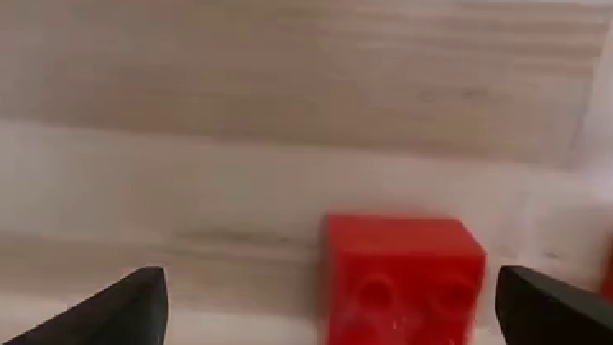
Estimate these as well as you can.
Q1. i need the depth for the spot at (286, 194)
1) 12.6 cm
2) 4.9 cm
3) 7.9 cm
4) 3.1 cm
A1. 1

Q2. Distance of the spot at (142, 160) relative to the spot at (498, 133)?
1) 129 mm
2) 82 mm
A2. 2

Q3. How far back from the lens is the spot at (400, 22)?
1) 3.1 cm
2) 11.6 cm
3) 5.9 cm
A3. 2

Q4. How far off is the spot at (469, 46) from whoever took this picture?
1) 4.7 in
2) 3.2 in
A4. 1

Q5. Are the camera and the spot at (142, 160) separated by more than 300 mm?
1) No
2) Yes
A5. 1

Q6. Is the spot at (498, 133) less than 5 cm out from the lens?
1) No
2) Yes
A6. 1

